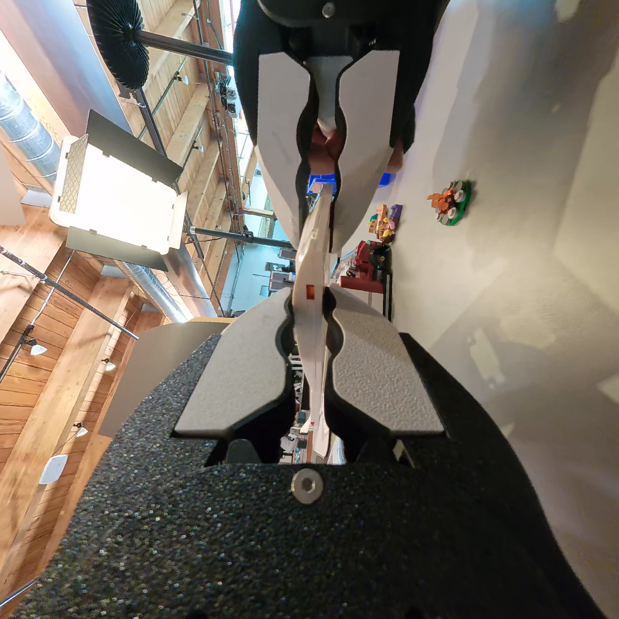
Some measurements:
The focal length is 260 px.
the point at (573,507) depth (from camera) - 96 millimeters.
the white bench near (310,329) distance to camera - 118 millimeters.
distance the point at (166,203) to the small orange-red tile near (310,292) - 879 millimeters.
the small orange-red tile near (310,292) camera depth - 107 millimeters.
